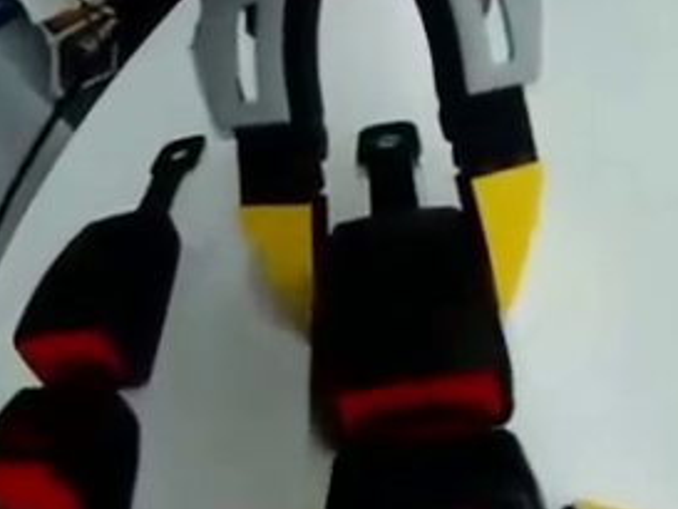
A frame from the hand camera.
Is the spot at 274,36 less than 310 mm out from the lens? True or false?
True
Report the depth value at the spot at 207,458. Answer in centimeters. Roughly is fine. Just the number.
15
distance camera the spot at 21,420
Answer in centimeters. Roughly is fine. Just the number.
14
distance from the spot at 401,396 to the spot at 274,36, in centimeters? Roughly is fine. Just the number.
10
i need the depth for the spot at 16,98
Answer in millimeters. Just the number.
316
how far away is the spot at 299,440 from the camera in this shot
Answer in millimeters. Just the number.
148
